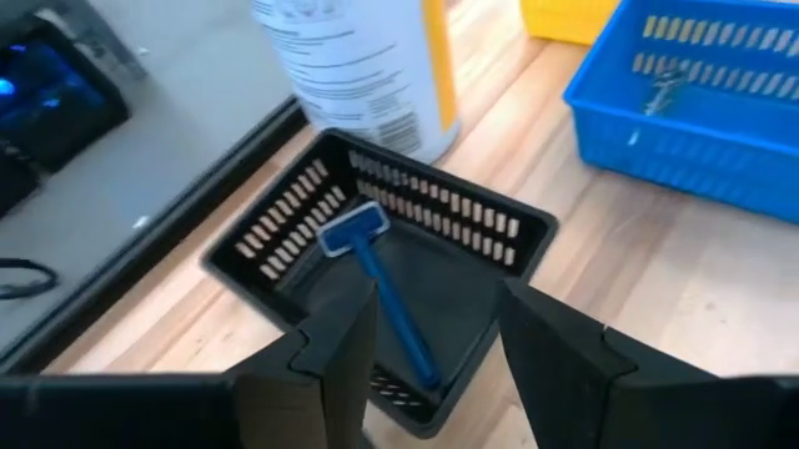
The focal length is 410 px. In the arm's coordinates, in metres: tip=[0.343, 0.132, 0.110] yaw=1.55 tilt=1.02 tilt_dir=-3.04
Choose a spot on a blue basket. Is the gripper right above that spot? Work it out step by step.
Blue basket: at (714, 149)
Spot straight below the gripper: (459, 374)
Gap right in the picture ≈ 0.132 m
Gap up in the picture ≈ 0.098 m
Picture right, in the arm's axes = (cos(yaw), sin(yaw)) = (cos(1.55), sin(1.55)) = (0.021, 1.000)
Picture up, in the arm's axes = (-sin(yaw), cos(yaw)) = (-1.000, 0.021)
Move = gap right × picture right + gap up × picture up = 0.132 × (0.021, 1.000) + 0.098 × (-1.000, 0.021) = (-0.095, 0.134) m
New position = tip + move = (0.343, 0.132) + (-0.095, 0.134) = (0.248, 0.266) m
Distance to move = √((-0.095)² + 0.134²) = 0.164 m
Lined up (within 0.02 m)? 0.164 ≥ 0.02, so no
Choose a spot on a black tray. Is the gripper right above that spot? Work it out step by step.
Black tray: at (467, 238)
Spot straight below the gripper: (459, 374)
Gap right in the picture ≈ 0.009 m
Gap up in the picture ≈ 0.087 m
Picture right, in the arm's axes = (cos(yaw), sin(yaw)) = (cos(1.55), sin(1.55)) = (0.021, 1.000)
Picture up, in the arm's axes = (-sin(yaw), cos(yaw)) = (-1.000, 0.021)
Move = gap right × picture right + gap up × picture up = 0.009 × (0.021, 1.000) + 0.087 × (-1.000, 0.021) = (-0.087, 0.011) m
New position = tip + move = (0.343, 0.132) + (-0.087, 0.011) = (0.256, 0.143) m
Distance to move = √((-0.087)² + 0.011²) = 0.088 m
Lined up (within 0.02 m)? 0.088 ≥ 0.02, so no
